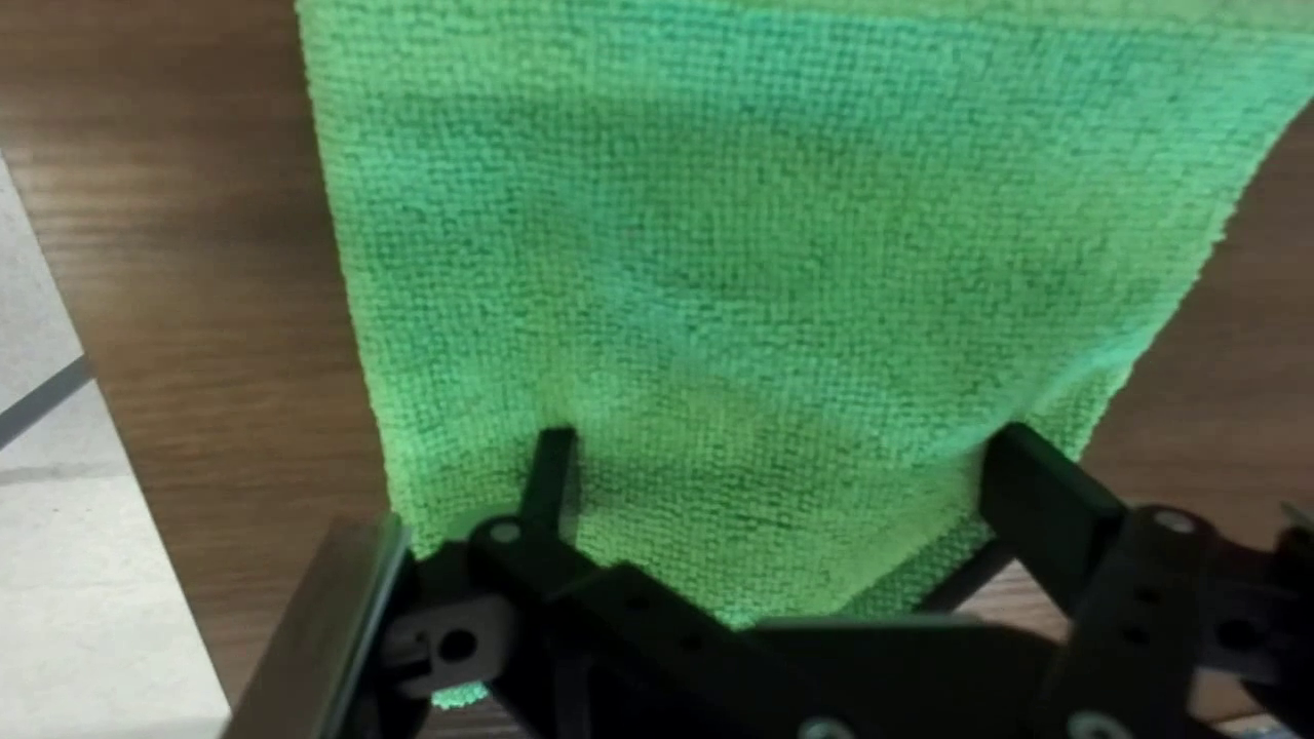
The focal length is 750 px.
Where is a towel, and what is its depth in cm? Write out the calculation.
Location: (773, 237)
Endpoints: (351, 313), (1171, 313)
Span in the image = 1171 − 351 = 820 px
Real span ≈ 15.5 cm
Distance = focal length × real span ÷ span in the image = 750 × 15.5 ÷ 820 = 14.2 cm
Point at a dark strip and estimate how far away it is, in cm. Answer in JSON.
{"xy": [47, 401], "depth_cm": 62.1}
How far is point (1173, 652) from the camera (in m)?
0.081
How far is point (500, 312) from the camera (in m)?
0.140
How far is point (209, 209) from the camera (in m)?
0.134
